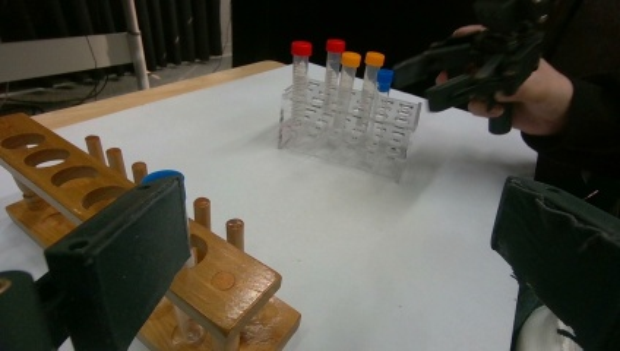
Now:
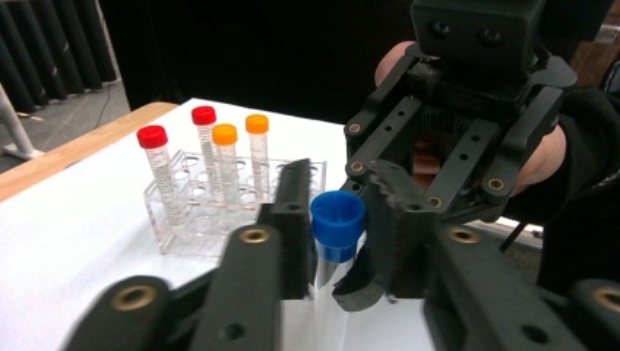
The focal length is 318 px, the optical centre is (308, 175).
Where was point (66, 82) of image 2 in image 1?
[183, 50]
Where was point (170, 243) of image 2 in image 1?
[287, 141]
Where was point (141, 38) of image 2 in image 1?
[256, 17]
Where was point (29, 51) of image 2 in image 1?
[163, 20]
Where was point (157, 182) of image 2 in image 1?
[294, 85]
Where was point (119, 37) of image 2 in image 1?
[239, 13]
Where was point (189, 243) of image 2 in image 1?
[300, 144]
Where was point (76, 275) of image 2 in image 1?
[219, 146]
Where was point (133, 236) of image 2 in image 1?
[257, 134]
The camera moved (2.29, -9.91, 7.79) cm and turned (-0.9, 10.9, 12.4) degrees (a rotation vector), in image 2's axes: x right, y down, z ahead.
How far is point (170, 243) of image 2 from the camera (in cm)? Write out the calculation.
In image 1: (287, 141)
Lens distortion: small
With the camera's turn undone = (287, 141) rotated by (0.9, -10.9, -12.4) degrees = (217, 147)
Disparity in y = 147 − 243 = -96 px
Pixels from centre = 147 − 175 = -28 px
Depth = (focal length × move down − pixels from centre × move ahead) / disparity = (318 × (-9.91) − (-28) × 7.79) / (-96) = (-3151.38 − (-218.12)) / (-96) = -2933.26 / (-96) = 30.6 cm
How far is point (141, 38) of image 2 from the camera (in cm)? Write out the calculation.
In image 1: (256, 17)
Lens distortion: small
With the camera's turn undone = (256, 17) rotated by (0.9, -10.9, -12.4) degrees = (154, 23)
Disparity in y = 23 − 38 = -15 px
Pixels from centre = 23 − 175 = -152 px
Depth = (focal length × move down − pixels from centre × move ahead) / disparity = (318 × (-9.91) − (-152) × 7.79) / (-15) = (-3151.38 − (-1184.08)) / (-15) = -1967.3 / (-15) = 131.2 cm
